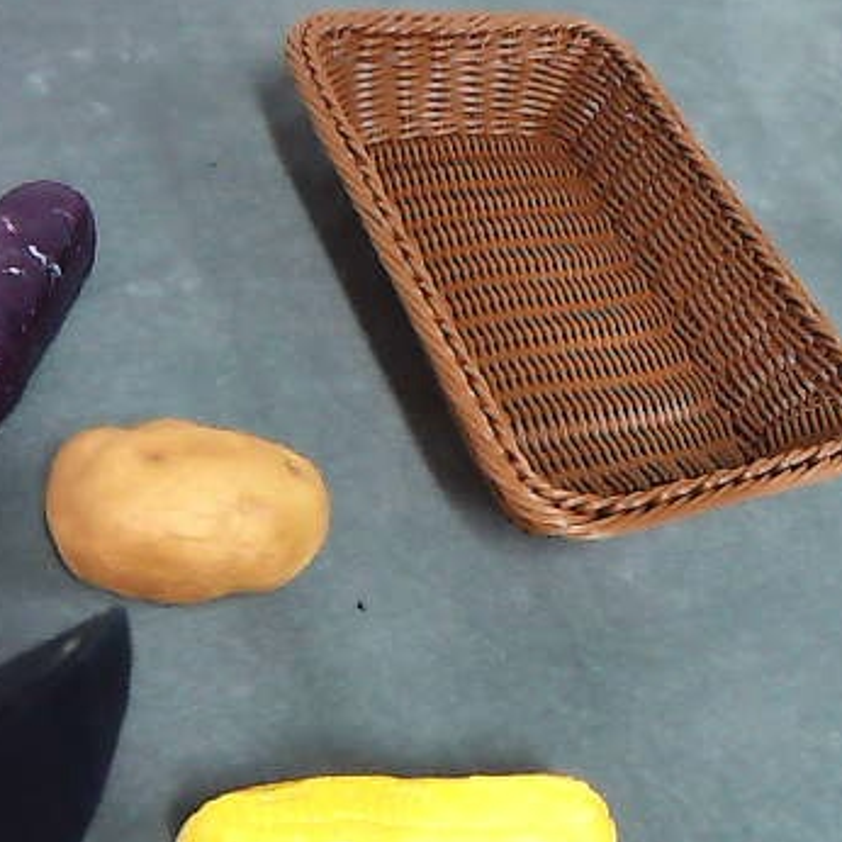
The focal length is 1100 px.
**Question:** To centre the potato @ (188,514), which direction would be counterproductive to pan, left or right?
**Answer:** right

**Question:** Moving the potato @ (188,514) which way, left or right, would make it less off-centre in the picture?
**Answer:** right

